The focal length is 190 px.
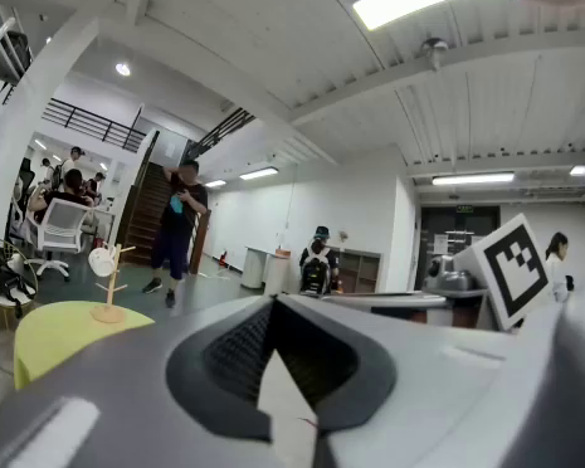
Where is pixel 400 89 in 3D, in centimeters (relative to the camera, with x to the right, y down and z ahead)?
(113.7, -138.1, 146.3)

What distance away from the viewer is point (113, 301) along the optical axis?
1363 millimetres

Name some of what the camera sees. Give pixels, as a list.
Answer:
- table (66, 337)

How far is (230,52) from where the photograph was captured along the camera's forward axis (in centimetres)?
124.3

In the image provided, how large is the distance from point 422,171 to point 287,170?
100.53 inches

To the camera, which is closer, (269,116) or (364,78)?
(364,78)

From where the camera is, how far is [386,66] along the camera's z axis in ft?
4.032

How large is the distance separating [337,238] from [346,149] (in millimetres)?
1426

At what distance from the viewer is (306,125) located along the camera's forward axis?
7.511 feet

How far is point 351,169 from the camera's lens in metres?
2.875

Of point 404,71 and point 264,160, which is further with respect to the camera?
point 264,160

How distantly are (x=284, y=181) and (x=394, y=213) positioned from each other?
2.259m

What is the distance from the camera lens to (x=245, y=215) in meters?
4.541

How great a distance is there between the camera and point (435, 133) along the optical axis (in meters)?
1.982

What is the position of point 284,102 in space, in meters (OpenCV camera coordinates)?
(-0.056, -1.577, 1.952)

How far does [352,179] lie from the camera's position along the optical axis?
2842 mm

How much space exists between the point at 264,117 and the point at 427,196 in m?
4.128

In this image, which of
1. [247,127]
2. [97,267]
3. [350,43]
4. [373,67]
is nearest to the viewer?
[97,267]
